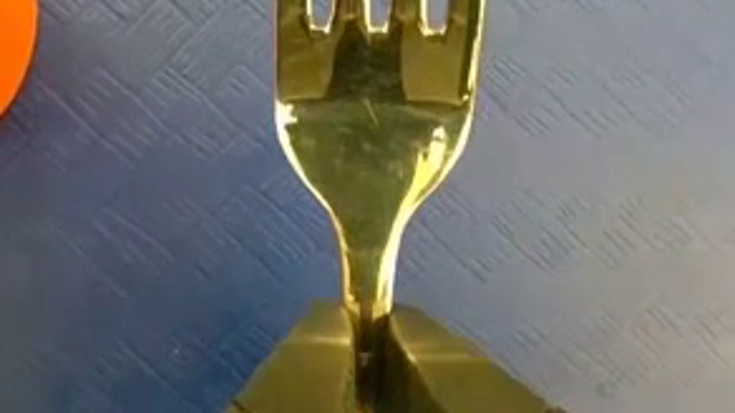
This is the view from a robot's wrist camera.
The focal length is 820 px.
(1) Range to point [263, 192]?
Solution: Roughly 0.161 m from the viewpoint.
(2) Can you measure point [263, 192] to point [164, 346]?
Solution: ~0.035 m
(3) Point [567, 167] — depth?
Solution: It's about 0.177 m away.
